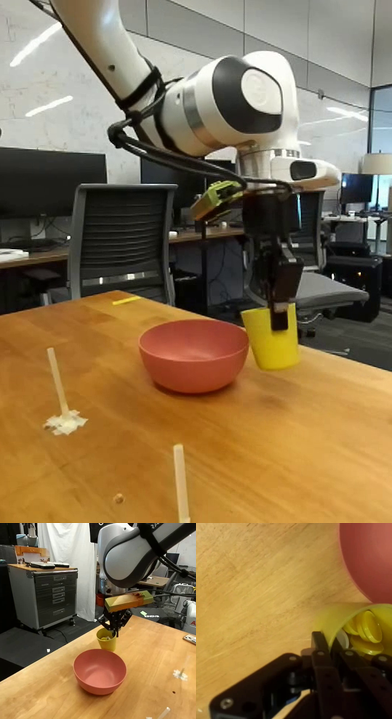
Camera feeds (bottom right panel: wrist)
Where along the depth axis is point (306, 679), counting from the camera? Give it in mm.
124 millimeters
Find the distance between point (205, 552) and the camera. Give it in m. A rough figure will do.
0.26 meters
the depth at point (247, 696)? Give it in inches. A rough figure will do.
3 inches
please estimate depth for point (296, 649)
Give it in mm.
298 millimeters
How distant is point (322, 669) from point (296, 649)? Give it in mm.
196 millimeters
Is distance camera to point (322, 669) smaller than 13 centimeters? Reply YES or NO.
YES
